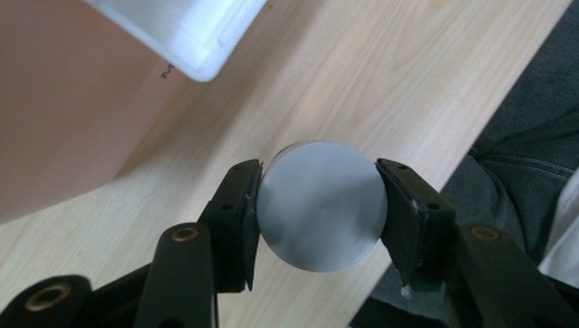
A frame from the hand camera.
Prompt: From this vantage point, how far off is the point at column 551, row 26, in mm?
Response: Roughly 187 millimetres.

Prompt: From this vantage point, how far off is the point at column 400, row 190, in mm?
Response: Roughly 80 millimetres.

Prompt: From this vantage point, how far off is the point at column 324, row 235, in mm?
Response: Roughly 82 millimetres.

Prompt: From this vantage point, how far off is the point at column 157, row 32, in mm?
Response: Roughly 60 millimetres.

Prompt: From this vantage point, how far off is the point at column 545, row 283, in mm?
Response: Roughly 53 millimetres.

Prompt: From this vantage point, how far off is the point at column 60, row 226, in mm?
Response: Roughly 163 millimetres.

